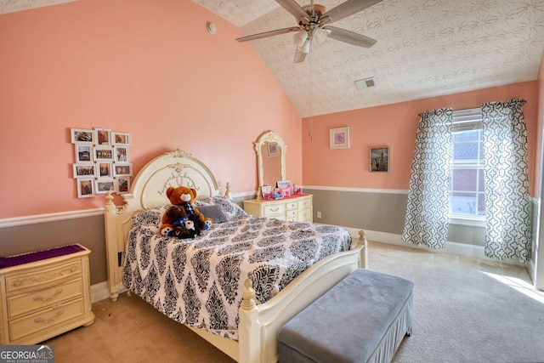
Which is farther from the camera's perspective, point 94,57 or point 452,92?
point 452,92

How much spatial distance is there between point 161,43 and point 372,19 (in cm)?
254

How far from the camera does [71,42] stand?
2.45m

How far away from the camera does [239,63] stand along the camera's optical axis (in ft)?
13.2

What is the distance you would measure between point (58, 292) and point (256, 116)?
133 inches

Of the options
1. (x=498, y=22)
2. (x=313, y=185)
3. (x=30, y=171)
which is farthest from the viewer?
(x=313, y=185)

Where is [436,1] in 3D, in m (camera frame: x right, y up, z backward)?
(1.71, 1.87, -2.70)

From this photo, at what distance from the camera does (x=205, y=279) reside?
188cm

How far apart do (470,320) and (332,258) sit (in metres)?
1.38

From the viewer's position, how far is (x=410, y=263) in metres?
3.57

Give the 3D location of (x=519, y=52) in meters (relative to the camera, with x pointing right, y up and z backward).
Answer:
(2.84, 1.48, -2.98)

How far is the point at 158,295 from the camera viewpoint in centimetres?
228

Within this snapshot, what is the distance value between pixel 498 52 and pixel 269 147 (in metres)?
3.25

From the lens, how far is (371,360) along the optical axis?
4.61ft

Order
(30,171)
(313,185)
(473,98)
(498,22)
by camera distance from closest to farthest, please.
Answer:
(30,171)
(498,22)
(473,98)
(313,185)

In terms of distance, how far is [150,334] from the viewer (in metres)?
2.16

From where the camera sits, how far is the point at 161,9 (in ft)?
10.1

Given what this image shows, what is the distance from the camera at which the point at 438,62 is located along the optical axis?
3.37 meters

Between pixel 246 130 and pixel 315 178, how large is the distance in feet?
6.16

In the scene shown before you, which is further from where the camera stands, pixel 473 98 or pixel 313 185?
pixel 313 185

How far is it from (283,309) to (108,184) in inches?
88.0

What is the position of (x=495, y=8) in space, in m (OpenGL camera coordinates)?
(2.27, 1.75, -2.63)
